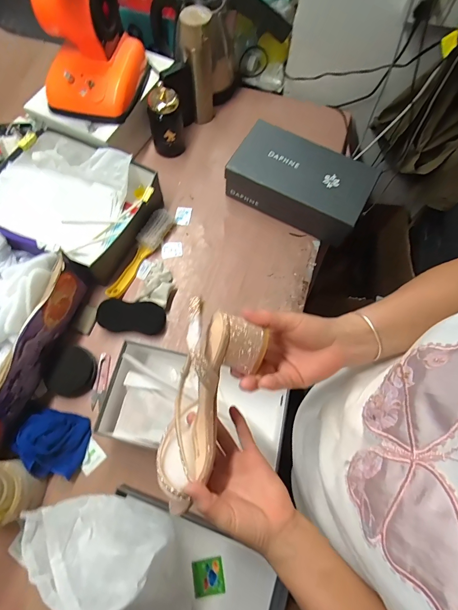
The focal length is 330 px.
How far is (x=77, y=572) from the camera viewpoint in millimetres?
405

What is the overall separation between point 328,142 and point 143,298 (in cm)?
70.7

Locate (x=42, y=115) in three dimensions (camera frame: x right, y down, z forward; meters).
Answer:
(-0.413, -0.421, 0.704)

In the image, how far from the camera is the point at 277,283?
2.318ft

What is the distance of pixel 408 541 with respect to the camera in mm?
231

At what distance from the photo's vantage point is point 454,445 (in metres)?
0.234

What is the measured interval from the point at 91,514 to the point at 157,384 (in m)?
0.202

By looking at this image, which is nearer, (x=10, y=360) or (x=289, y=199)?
(x=10, y=360)

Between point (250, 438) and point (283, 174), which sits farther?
point (283, 174)

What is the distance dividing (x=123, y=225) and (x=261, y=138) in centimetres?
35.2

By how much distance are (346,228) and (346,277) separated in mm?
764

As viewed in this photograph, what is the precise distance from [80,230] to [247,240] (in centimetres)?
37.1

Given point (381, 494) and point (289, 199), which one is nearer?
point (381, 494)

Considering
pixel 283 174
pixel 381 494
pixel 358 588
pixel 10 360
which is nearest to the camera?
pixel 381 494

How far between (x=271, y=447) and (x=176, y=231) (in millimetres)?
497

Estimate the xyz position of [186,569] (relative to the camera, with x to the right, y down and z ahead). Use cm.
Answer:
(-6.8, 41.8, 53.4)

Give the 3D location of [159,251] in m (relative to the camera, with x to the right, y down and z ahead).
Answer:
(-0.156, -0.119, 0.722)

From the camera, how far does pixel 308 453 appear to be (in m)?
0.444

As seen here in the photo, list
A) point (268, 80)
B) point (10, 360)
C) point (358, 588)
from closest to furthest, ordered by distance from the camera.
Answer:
point (358, 588) < point (10, 360) < point (268, 80)

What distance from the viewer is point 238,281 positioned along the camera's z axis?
70.3 centimetres

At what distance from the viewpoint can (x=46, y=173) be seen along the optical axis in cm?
69.0

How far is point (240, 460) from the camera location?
0.378 meters

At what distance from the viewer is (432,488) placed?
23.6 centimetres
